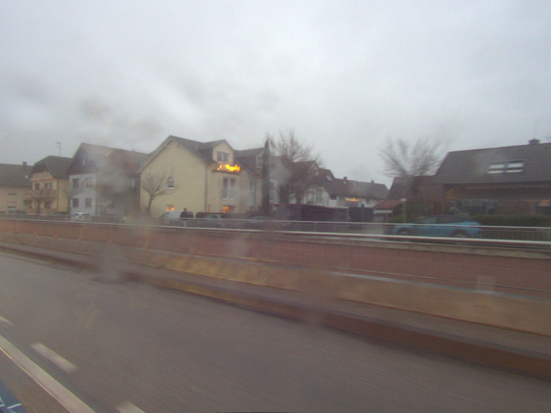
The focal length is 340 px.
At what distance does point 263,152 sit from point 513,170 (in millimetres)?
21917

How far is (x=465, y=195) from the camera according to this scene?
32351mm

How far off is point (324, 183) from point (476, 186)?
18.7 metres

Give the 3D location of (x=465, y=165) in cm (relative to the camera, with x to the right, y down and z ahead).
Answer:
(1763, -375, 3296)

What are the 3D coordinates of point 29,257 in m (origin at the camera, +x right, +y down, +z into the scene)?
(-8.69, 1.76, 11.72)

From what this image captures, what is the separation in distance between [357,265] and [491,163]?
957 inches

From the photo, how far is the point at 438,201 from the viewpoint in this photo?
97.1 ft

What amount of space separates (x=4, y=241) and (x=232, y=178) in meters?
22.5

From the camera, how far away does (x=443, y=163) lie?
538 inches

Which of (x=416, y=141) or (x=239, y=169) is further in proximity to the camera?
(x=239, y=169)

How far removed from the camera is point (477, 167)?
105ft

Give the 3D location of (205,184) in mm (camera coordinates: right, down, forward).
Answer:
(-7039, -2152, 33859)

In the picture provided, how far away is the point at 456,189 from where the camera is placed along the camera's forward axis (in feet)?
108

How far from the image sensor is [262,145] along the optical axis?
3270cm

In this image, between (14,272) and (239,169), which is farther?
(239,169)

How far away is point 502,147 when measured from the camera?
1334 inches

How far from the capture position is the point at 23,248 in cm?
1315

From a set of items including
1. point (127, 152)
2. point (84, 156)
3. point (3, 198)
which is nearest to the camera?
point (84, 156)

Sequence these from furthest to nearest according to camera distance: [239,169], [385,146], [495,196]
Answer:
[239,169], [495,196], [385,146]

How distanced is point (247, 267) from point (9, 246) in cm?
1064

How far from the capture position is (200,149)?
3594 centimetres

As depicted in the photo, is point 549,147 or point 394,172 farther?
point 549,147

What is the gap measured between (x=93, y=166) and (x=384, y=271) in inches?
1681
